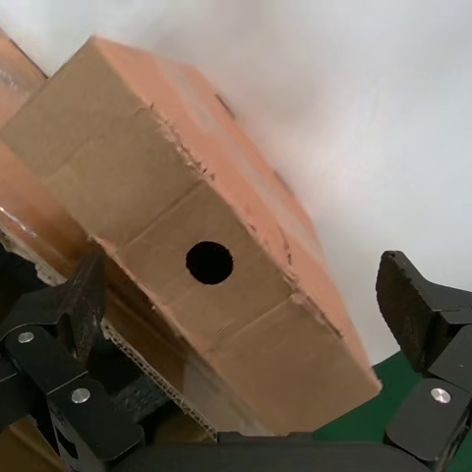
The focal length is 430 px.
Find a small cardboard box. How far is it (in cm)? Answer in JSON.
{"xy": [127, 135], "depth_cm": 15.3}
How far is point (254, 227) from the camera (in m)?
0.168
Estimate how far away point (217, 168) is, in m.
0.181
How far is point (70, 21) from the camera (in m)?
0.350
